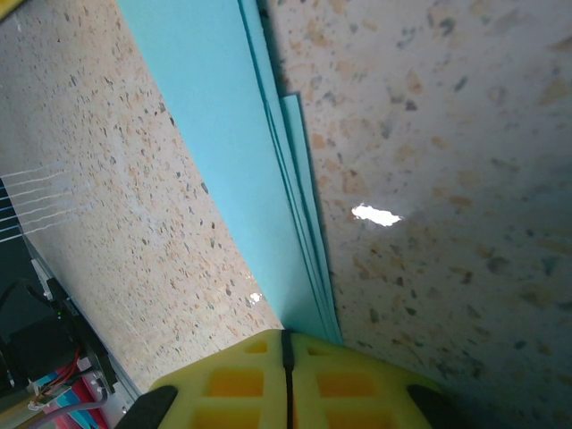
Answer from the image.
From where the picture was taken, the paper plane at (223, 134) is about 8 cm away.
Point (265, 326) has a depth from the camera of 10 cm.
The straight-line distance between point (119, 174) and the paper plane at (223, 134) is 9 cm.
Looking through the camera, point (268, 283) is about 9 cm away.
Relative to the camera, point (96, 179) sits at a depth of 17 cm.
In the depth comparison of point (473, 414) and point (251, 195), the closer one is point (473, 414).
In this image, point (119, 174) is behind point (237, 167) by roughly 7 cm.
